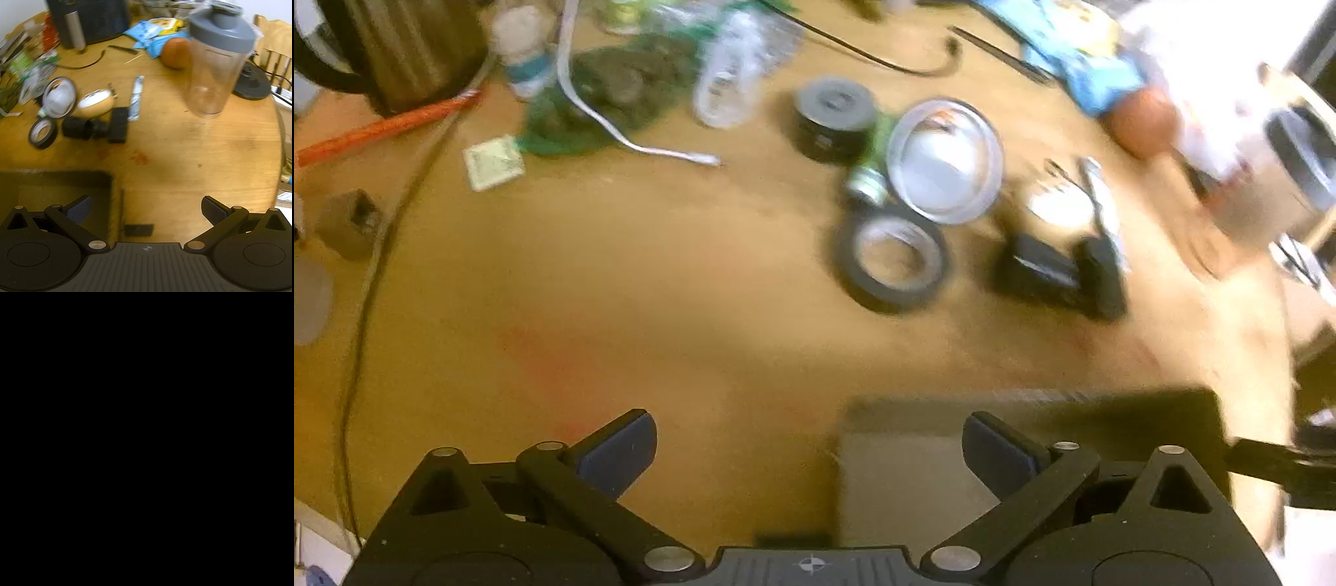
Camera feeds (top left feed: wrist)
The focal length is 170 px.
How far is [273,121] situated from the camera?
0.916 feet

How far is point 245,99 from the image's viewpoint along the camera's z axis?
310 millimetres

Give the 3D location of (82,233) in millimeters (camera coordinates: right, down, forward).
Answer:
(-28, 37, 62)

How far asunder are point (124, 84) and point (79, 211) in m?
0.311

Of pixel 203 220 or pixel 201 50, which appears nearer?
pixel 201 50

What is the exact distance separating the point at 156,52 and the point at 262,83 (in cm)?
27.2

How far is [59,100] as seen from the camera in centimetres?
30.0

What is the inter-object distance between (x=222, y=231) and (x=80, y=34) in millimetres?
528

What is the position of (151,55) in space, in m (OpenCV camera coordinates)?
(0.014, -0.234, 0.392)

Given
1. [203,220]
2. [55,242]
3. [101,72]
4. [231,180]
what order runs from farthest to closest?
[101,72] > [231,180] > [203,220] > [55,242]

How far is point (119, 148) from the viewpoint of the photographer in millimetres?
281

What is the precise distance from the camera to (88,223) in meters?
0.223

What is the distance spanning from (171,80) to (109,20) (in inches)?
12.19

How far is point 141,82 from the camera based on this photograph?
1.114 ft

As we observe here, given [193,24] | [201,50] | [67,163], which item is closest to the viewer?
[193,24]

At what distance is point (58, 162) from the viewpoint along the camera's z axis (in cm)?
28.2

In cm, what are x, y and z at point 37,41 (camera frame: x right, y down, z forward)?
(-49.7, -48.9, 53.9)

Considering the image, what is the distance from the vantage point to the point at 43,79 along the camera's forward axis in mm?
409

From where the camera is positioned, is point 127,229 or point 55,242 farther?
point 127,229

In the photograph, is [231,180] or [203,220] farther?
[231,180]

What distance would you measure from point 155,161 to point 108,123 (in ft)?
0.382

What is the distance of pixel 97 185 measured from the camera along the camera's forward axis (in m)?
0.236

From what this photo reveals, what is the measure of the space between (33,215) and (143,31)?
519 millimetres
